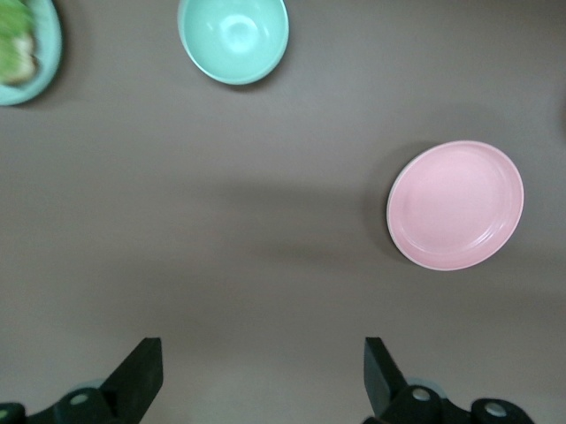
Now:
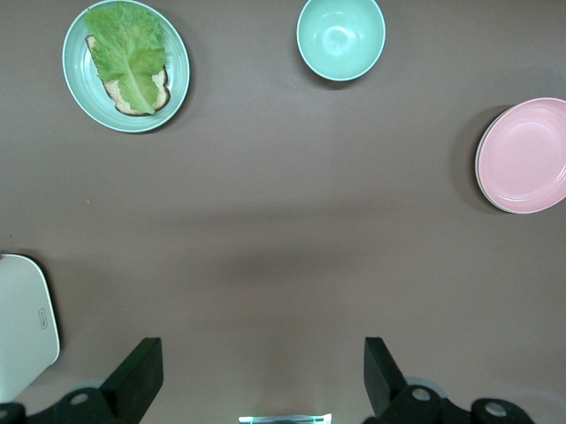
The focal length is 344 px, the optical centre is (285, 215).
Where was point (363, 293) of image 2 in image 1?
[246, 325]
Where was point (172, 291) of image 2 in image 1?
[35, 288]
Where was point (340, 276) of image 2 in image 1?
[223, 302]
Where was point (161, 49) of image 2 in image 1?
[26, 9]
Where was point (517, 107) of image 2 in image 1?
[445, 146]
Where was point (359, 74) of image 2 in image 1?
[255, 79]
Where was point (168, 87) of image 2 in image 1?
[38, 56]
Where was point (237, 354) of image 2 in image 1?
[103, 367]
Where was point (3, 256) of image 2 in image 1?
out of view
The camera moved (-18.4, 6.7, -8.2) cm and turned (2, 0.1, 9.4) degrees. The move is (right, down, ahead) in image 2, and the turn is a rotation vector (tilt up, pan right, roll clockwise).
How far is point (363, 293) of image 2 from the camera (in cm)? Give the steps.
Match in image 1: (246, 325)
Lens distortion: small
With the camera's turn undone = (246, 325) rotated by (-2, -0.1, -9.4) degrees = (265, 343)
Shift in x = 265 - 363 = -98 px
Pixels from centre = 265 - 285 = -20 px
Depth = (focal length * move right - pixels from centre * move ahead) / shift = (344 * (-18.4) - (-20) * (-8.2)) / (-98) = (-6329.6 - 164) / (-98) = -6493.6 / (-98) = 66.3 cm
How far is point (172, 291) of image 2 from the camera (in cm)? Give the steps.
Match in image 1: (35, 288)
Lens distortion: small
With the camera's turn undone = (35, 288) rotated by (-2, -0.1, -9.4) degrees = (48, 341)
Shift in x = 48 - 172 = -124 px
Pixels from centre = 48 - 285 = -237 px
Depth = (focal length * move right - pixels from centre * move ahead) / shift = (344 * (-18.4) - (-237) * (-8.2)) / (-124) = (-6329.6 - 1943.4) / (-124) = -8273 / (-124) = 66.7 cm
